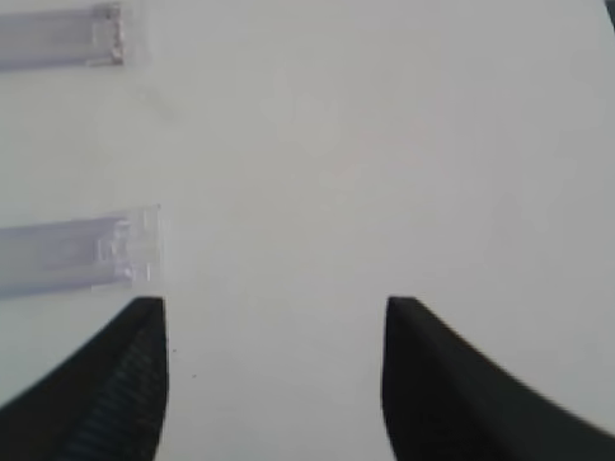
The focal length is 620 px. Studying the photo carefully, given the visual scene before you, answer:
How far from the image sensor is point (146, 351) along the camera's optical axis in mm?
103

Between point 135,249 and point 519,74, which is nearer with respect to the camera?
point 135,249

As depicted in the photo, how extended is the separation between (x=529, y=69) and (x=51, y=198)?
0.276 meters

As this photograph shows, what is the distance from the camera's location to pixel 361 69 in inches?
13.97

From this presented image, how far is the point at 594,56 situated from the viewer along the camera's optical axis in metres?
0.375

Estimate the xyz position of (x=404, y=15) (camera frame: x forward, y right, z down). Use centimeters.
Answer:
(37.0, 5.8, -12.8)

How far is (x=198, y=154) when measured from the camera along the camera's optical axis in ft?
1.071

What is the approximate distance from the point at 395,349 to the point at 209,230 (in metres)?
0.213

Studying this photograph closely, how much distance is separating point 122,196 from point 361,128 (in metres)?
0.134

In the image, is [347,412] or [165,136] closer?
[347,412]

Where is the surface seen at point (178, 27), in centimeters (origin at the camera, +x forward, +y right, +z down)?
(34.9, -7.4, -11.6)

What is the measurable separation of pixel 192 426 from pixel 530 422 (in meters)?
0.229

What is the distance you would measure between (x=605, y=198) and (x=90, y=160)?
0.276 meters

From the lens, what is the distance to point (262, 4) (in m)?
0.360

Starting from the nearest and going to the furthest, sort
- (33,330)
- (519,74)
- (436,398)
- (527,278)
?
(436,398) < (33,330) < (527,278) < (519,74)

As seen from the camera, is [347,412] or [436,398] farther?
[347,412]

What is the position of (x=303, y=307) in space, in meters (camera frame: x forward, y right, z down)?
(0.306, -0.002, 0.038)

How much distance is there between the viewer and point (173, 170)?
0.322m

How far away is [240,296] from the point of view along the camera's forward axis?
30.4 centimetres

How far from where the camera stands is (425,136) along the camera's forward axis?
0.346 m

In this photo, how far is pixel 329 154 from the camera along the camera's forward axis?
0.335 metres

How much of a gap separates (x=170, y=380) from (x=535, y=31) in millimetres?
288

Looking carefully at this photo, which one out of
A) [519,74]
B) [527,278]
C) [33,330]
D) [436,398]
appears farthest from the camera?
[519,74]
